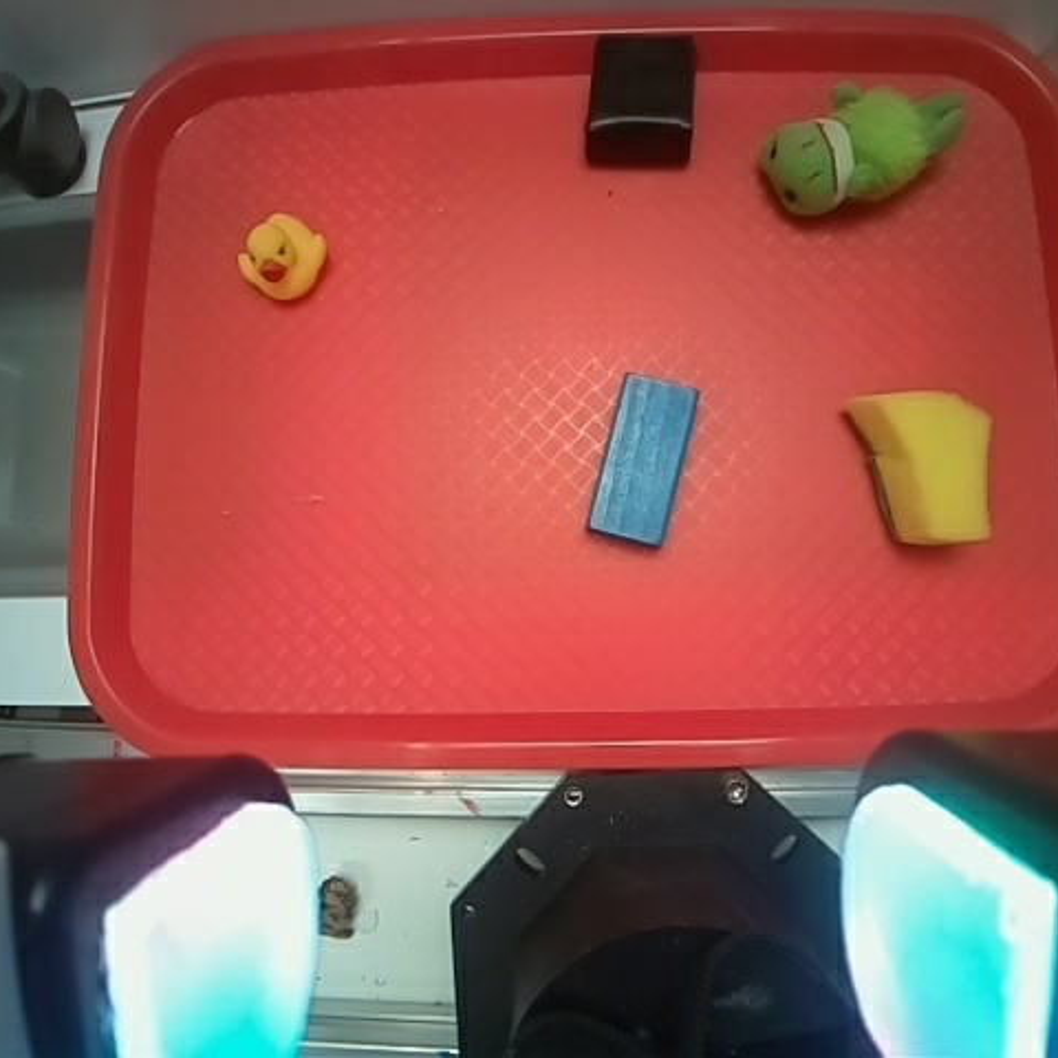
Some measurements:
(1) Let's figure out how wide the blue block at pixel <642, 457> is. Reply in plain English.
Solution: Around 29 mm, I'd say.
(2) What's the distance to the blue block at pixel <642, 457> from the camera position? Reply in plain English.
Solution: Estimated at 278 mm.
(3) I need the length of the blue block at pixel <642, 457>. Reply in plain English.
Solution: It measures roughly 62 mm.
